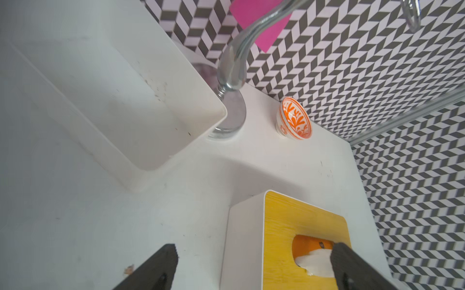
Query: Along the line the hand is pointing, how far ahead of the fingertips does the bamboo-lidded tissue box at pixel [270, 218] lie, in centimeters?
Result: around 9.2cm
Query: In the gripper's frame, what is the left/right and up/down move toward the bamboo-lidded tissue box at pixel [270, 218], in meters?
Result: 0.030m right / 0.074m down
